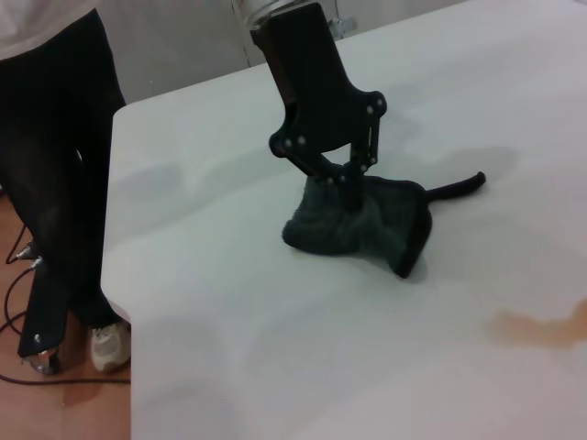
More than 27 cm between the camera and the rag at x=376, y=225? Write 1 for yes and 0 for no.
1
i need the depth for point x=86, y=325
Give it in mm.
It's about 1421 mm away.
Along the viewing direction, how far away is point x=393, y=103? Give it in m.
The depth is 0.575 m.
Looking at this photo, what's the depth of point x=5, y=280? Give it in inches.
That's 69.7 in.
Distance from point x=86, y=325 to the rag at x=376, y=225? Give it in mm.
Close to 1232 mm.
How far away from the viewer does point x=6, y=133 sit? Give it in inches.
Point x=6, y=133 sits about 42.0 in away.
